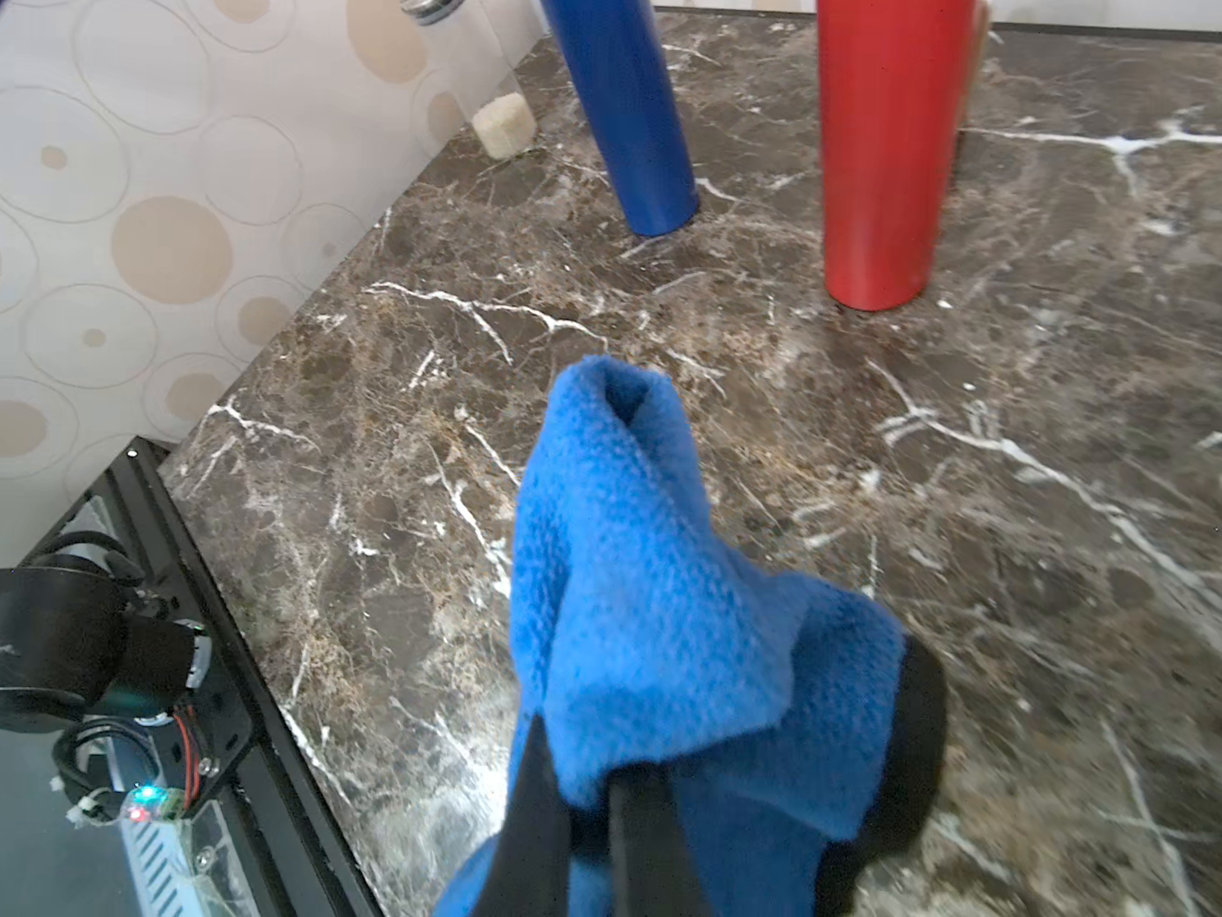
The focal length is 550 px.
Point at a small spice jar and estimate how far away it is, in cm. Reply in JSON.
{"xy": [442, 4], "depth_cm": 48.1}
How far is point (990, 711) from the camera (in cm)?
25.1
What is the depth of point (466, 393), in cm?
46.4
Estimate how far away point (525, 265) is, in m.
0.51
